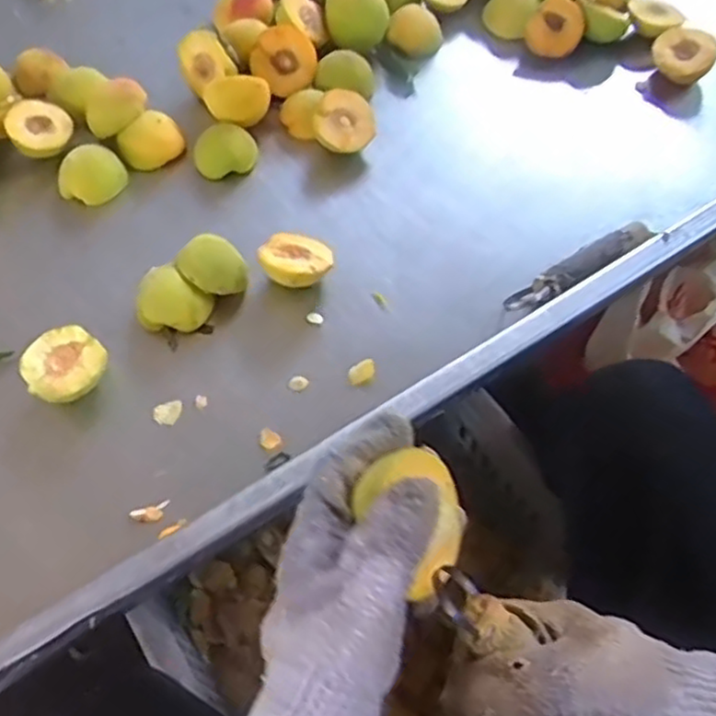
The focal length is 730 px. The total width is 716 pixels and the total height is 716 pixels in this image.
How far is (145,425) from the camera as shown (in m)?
0.541

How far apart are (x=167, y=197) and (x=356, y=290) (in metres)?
0.199

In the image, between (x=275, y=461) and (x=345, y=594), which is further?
(x=275, y=461)

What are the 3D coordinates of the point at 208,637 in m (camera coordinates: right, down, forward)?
(-0.142, 0.265, 0.691)

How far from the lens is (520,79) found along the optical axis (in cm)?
70.3

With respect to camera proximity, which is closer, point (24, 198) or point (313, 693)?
point (313, 693)

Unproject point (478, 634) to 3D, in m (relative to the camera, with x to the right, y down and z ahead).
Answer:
(0.054, 0.124, 0.326)

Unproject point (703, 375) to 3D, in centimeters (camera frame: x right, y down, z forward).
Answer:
(39.6, 2.1, 83.4)

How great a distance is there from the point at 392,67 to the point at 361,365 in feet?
1.180

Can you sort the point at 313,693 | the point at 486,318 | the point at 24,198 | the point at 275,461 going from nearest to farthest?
the point at 313,693 → the point at 275,461 → the point at 486,318 → the point at 24,198

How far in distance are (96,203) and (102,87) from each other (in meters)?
0.120

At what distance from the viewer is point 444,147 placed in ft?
2.273

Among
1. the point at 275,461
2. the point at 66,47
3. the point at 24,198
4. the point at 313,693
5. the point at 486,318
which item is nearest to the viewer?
the point at 313,693

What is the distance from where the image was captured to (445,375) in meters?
0.501

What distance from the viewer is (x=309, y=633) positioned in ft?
0.987

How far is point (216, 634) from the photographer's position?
2.282 feet

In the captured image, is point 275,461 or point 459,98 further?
point 459,98

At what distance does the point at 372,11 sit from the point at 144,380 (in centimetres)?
44.6

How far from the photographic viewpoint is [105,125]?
2.216 ft

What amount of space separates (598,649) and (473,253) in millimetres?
364

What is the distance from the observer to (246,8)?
29.85 inches

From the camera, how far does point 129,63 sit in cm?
74.8

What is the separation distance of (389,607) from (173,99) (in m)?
0.600
